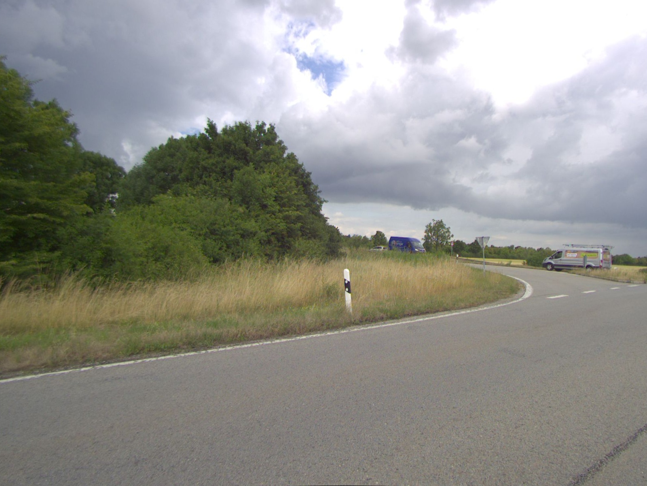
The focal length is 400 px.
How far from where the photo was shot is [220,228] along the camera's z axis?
19195 millimetres

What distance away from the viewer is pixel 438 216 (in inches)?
2585

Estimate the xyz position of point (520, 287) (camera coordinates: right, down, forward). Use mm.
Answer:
(7869, 1696, 15442)

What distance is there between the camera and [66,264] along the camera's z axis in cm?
1126

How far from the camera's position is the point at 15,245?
11344 millimetres

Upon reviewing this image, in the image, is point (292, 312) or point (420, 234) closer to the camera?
point (292, 312)

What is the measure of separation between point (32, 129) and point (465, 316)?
37.1 ft

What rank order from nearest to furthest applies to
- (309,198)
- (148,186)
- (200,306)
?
(200,306)
(148,186)
(309,198)

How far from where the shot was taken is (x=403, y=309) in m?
9.11

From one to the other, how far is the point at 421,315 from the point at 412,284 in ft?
19.3

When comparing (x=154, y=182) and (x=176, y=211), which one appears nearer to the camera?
(x=176, y=211)

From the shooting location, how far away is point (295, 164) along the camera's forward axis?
2919cm

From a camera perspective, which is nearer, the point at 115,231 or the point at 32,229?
the point at 32,229

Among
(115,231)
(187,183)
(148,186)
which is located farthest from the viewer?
(148,186)

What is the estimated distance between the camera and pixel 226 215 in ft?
66.9

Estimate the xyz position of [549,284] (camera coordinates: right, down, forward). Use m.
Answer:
(9.76, 1.71, 16.60)

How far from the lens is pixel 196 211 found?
19735 millimetres

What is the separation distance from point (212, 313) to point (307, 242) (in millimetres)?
13895

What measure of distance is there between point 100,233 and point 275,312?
22.2 ft

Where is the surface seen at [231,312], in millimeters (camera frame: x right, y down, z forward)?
(-1908, 1378, 8389)

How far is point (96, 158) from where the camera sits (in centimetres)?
3725

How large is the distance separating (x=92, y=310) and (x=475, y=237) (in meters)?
20.0

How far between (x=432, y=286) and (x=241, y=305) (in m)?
8.29
